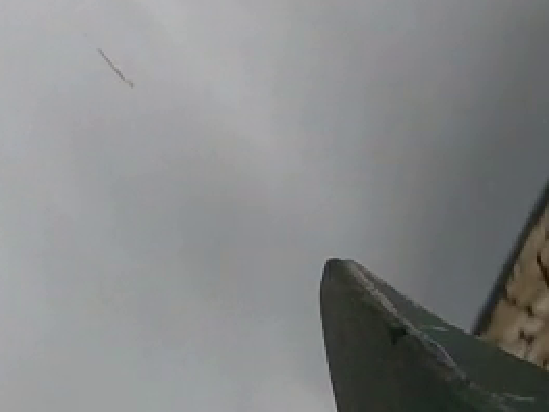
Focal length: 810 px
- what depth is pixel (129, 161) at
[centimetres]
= 36.0
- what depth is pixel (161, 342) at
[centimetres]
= 35.4
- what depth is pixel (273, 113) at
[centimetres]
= 35.4
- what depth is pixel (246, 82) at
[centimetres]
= 35.6
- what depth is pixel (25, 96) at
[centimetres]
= 36.7
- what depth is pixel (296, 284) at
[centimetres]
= 34.9
